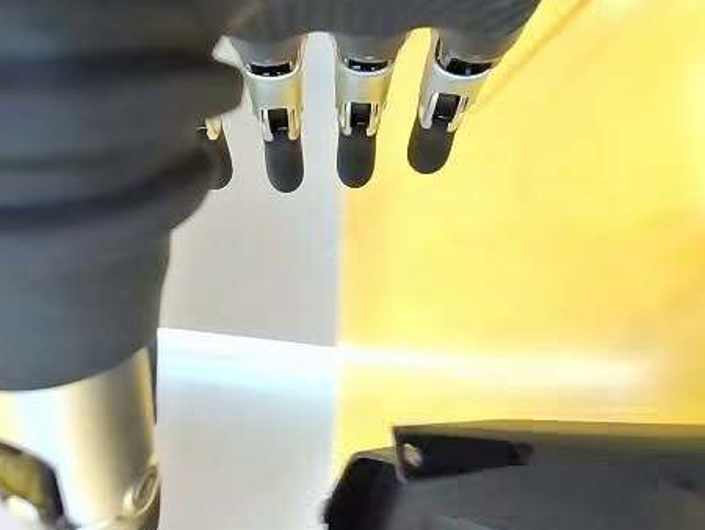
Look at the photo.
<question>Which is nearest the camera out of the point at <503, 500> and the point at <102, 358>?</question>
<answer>The point at <102, 358>.</answer>
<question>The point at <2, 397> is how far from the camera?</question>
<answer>7.2 cm.</answer>
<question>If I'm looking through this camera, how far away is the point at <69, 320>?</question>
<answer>6.6 cm.</answer>
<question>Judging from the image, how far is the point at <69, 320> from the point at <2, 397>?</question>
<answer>1.9 cm.</answer>
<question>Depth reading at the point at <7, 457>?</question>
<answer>8.0 cm.</answer>
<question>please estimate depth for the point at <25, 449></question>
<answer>7.9 cm.</answer>
